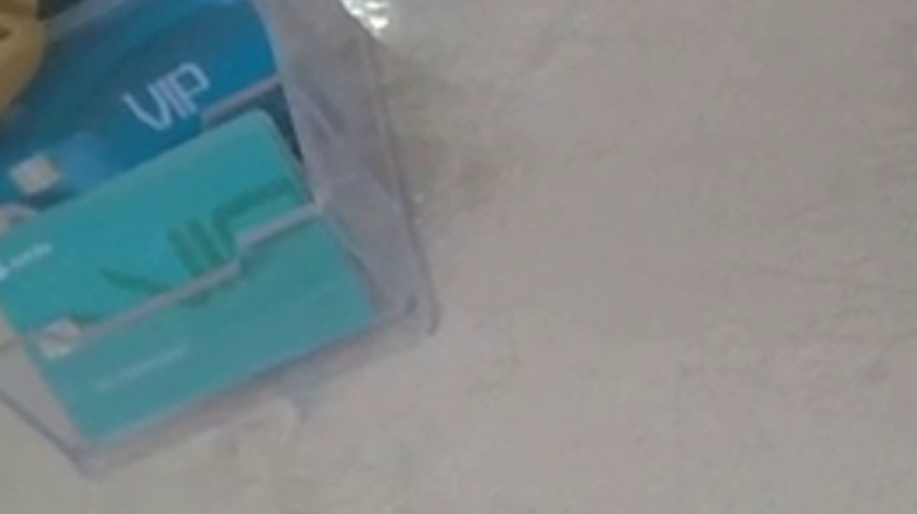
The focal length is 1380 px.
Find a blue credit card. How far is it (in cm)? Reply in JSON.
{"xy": [166, 54], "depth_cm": 33.1}
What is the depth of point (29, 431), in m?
0.374
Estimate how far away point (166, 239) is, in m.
0.330
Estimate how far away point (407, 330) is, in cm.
33.9
